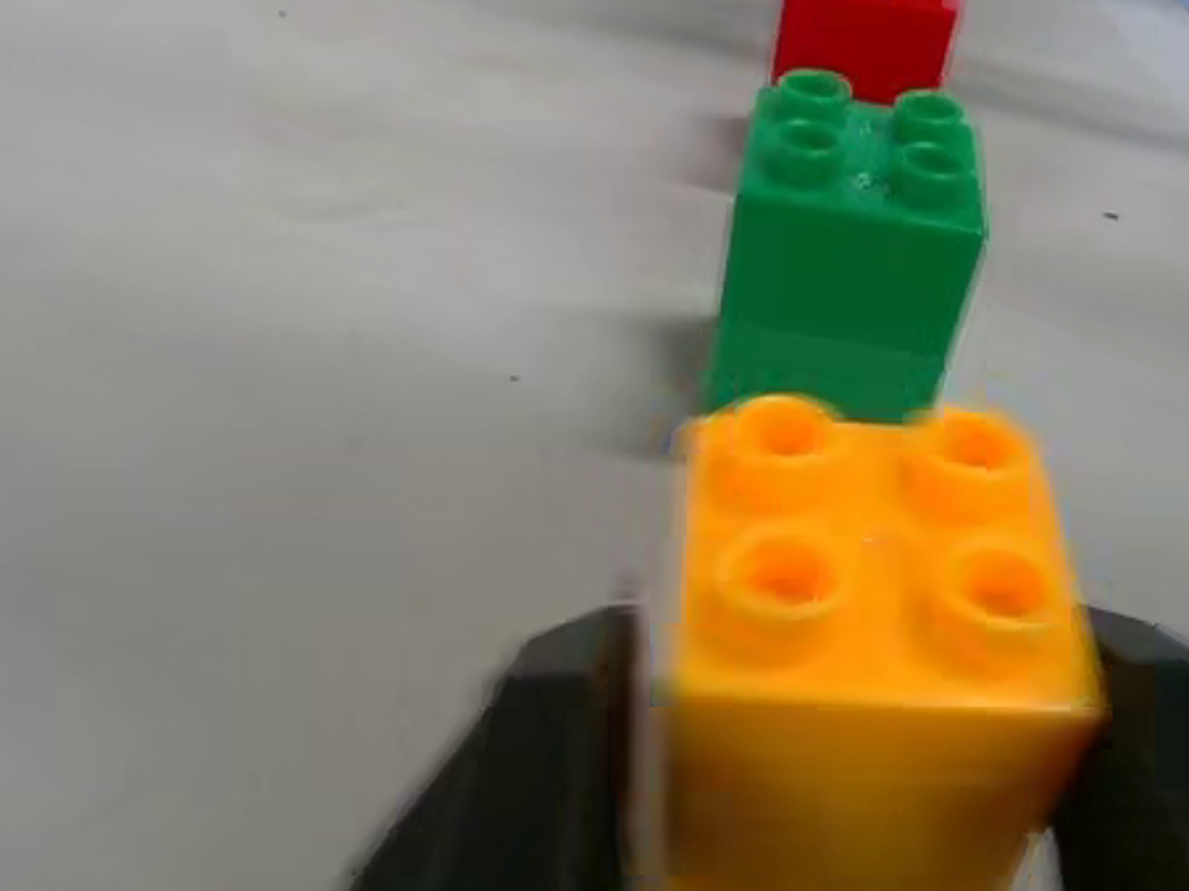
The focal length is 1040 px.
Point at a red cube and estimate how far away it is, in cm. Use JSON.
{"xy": [866, 14], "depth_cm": 18.4}
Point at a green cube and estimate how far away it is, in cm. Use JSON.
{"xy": [858, 211], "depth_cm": 12.1}
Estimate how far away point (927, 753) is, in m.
0.08
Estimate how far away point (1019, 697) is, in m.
0.08
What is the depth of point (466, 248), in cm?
17.6
